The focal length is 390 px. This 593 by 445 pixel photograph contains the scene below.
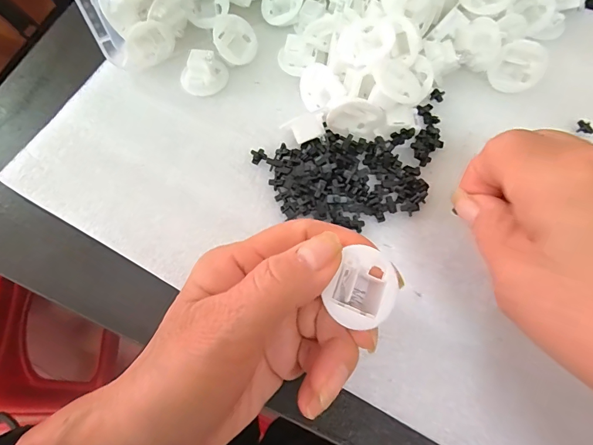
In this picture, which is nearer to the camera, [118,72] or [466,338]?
[466,338]

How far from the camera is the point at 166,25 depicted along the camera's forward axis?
10.11 inches

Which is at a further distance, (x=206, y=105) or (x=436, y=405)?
(x=206, y=105)

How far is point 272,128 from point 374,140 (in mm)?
67

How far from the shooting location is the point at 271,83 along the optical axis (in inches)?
10.76

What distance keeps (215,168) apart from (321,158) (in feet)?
0.217

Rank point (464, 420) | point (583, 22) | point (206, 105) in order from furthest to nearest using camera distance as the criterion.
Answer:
point (583, 22), point (206, 105), point (464, 420)

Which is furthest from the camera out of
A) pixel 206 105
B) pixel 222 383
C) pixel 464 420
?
pixel 206 105

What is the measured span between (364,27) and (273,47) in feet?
0.233

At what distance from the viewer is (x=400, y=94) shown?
0.239 meters

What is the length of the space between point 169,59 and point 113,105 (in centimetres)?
5.1

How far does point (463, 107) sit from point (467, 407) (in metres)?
0.182

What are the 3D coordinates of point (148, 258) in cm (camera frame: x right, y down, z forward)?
(-8.6, 2.1, 22.3)

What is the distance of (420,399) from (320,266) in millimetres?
101

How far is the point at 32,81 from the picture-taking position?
274mm

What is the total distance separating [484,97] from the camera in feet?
0.893

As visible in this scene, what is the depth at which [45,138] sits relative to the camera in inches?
9.95

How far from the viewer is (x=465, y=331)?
0.696 feet

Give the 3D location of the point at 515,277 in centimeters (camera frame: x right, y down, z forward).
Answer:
(7.8, 2.0, 14.7)

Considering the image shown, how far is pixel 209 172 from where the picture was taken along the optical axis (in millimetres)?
243

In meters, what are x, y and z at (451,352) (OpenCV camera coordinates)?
(0.079, 0.067, 0.208)

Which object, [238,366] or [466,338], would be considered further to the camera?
[466,338]

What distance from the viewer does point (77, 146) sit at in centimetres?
24.9
